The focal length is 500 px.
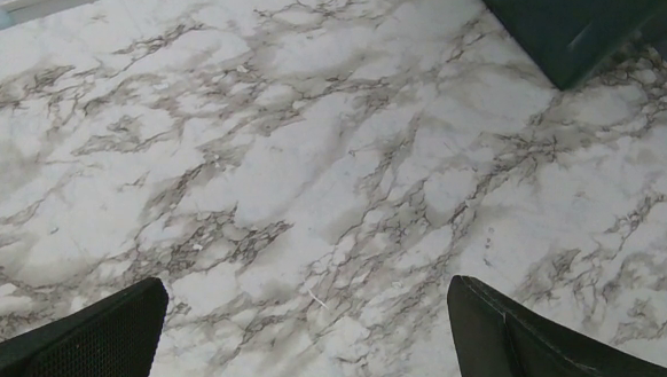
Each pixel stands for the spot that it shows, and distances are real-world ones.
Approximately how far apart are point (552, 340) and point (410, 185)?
1.429 ft

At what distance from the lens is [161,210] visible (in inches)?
18.40

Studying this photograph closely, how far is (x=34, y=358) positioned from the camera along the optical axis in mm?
82

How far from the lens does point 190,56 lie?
1.785 feet

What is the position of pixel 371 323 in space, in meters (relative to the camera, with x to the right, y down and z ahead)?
(0.036, 0.127, 0.457)

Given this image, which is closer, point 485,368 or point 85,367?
point 85,367

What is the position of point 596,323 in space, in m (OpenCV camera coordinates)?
(0.268, 0.138, 0.496)

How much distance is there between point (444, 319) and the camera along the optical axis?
471 millimetres

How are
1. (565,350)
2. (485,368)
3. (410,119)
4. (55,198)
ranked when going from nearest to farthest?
1. (565,350)
2. (485,368)
3. (55,198)
4. (410,119)

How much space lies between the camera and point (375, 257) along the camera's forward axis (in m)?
0.48

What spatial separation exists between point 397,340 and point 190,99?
0.32m

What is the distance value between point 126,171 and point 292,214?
0.17 meters

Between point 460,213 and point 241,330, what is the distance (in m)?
0.25

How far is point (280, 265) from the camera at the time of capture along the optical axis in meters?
0.47

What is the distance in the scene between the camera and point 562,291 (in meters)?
0.51

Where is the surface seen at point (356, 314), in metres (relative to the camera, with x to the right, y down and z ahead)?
(0.022, 0.118, 0.458)

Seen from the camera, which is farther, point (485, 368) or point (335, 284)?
point (335, 284)

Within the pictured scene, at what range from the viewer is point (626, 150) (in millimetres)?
596

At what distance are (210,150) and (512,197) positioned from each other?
1.064 ft

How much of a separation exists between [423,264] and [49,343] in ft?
1.41

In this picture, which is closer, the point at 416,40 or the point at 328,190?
the point at 328,190

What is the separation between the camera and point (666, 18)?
1.999 ft

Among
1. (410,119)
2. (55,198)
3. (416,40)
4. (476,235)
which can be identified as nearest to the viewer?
(55,198)
